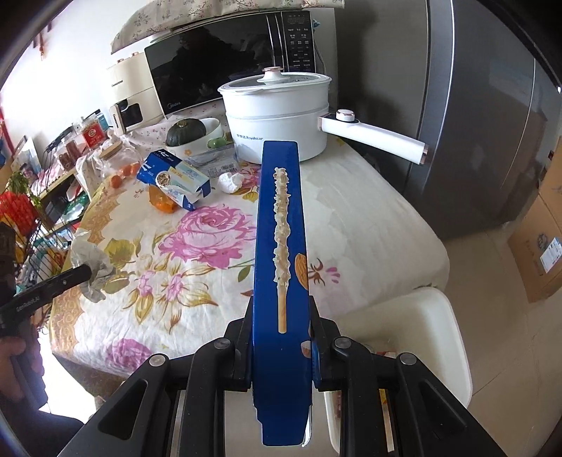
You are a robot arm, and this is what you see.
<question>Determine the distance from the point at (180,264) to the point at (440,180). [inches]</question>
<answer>22.1 in</answer>
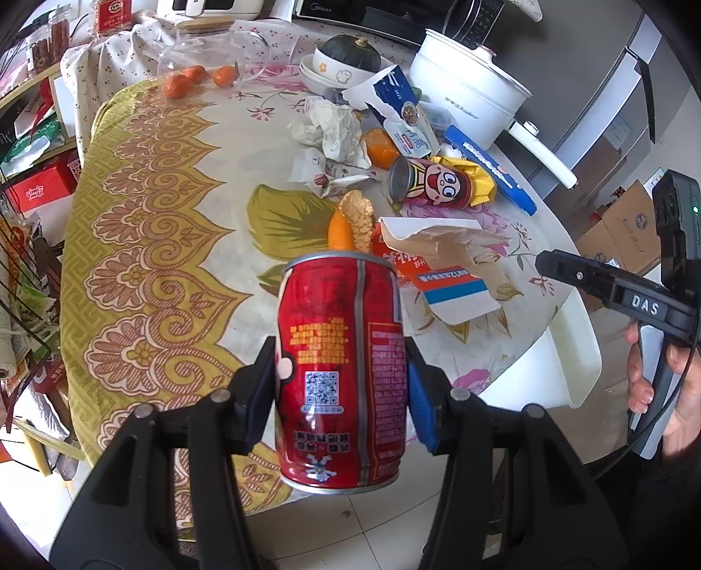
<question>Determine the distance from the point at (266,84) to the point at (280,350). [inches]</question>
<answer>17.6 in</answer>
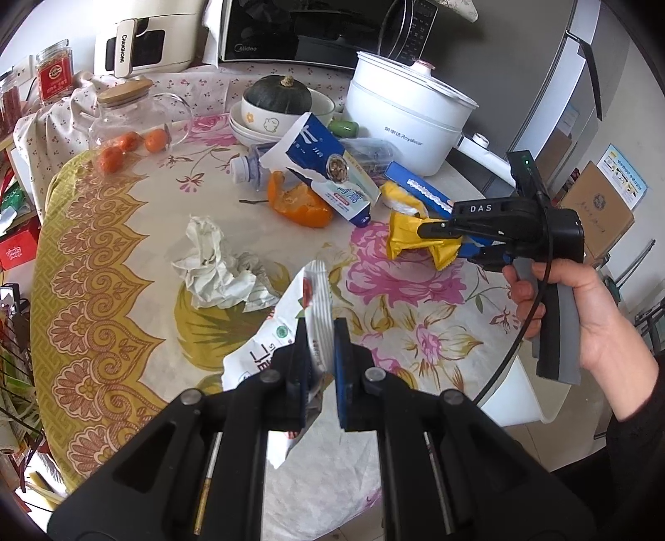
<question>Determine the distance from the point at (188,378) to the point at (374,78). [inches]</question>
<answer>17.2 in</answer>
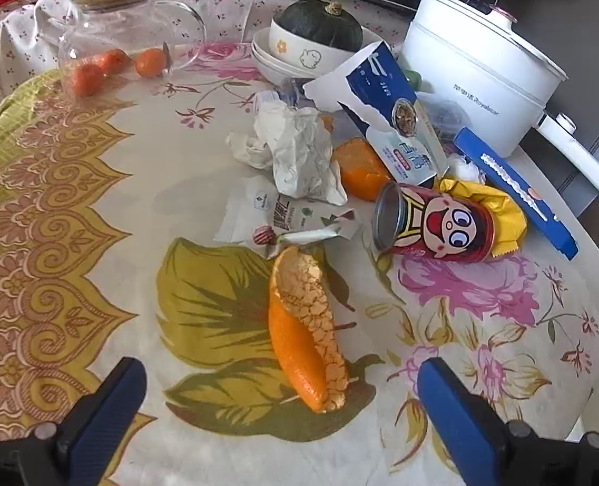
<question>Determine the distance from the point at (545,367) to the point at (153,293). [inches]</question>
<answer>12.1 in</answer>
